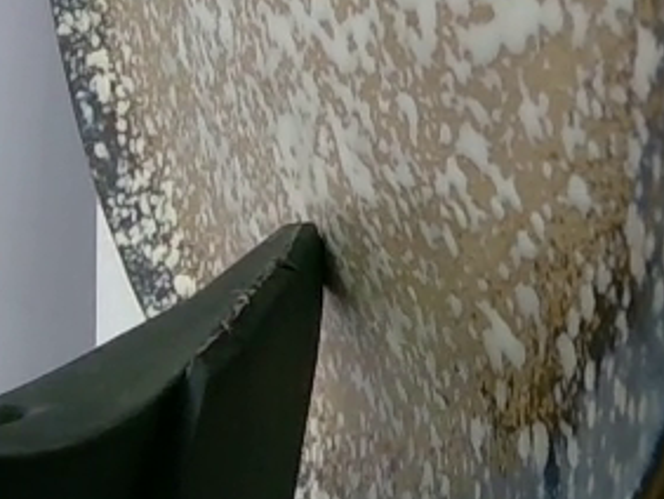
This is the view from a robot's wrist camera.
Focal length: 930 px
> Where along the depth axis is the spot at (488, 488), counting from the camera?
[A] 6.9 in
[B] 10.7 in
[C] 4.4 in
C
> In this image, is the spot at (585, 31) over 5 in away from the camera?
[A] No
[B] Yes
A
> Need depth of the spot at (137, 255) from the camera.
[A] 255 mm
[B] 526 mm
A
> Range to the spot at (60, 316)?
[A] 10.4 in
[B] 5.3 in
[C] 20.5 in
C
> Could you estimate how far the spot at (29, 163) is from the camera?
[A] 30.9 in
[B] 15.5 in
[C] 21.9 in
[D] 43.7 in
C
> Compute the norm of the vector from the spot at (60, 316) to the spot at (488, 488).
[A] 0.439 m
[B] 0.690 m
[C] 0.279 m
A
